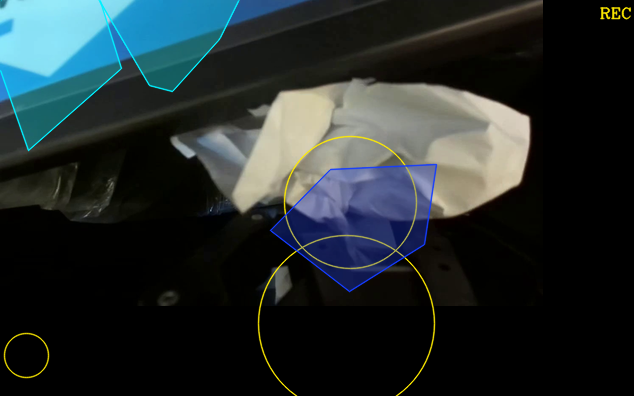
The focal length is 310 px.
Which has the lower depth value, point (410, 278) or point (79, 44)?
point (410, 278)
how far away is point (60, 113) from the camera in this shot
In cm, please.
11
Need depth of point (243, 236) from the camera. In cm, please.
11
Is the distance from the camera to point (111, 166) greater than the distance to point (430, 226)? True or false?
True.
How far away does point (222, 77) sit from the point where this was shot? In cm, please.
10
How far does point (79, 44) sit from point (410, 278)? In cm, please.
14
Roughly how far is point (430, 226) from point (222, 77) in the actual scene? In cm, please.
9
